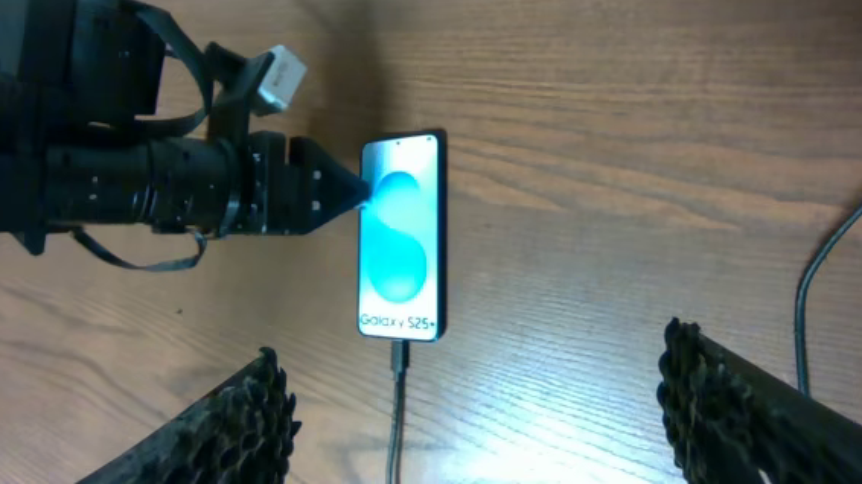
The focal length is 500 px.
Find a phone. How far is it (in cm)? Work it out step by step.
Location: (404, 159)
Edges: (402, 134), (402, 338)
Apparent span = 338 − 134 = 204 px
Real span ≈ 15.8 cm
Depth = focal length × real span ÷ apparent span = 500 × 15.8 ÷ 204 = 38.7 cm
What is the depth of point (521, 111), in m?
0.36
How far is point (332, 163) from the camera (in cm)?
35.0
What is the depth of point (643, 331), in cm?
30.9
